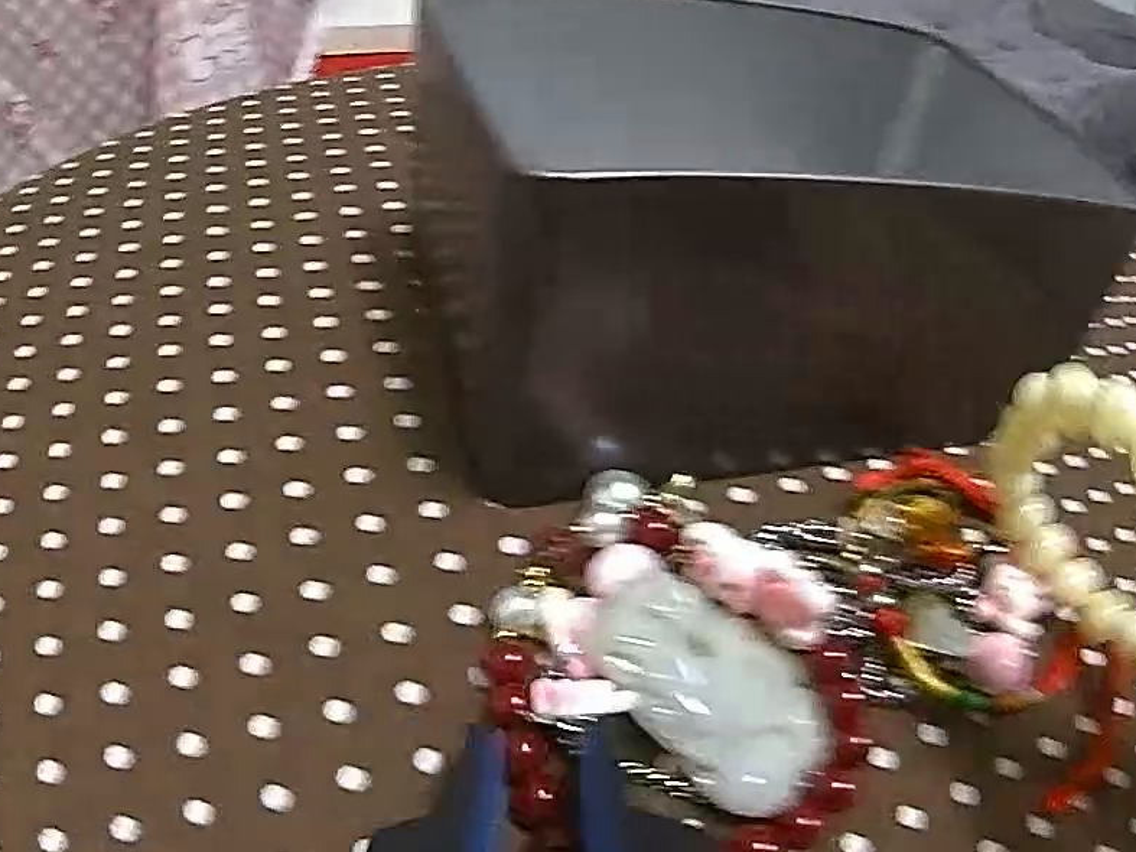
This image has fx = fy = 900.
Which way would a fan aimed from the pale jade pendant at the jewelry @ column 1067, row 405 push the air, right or left as seen by the camera? Right
Suppose the robot spins its wrist half a turn around the camera's viewing axis. Would the pale jade pendant then appear left or right of the jewelry? Right
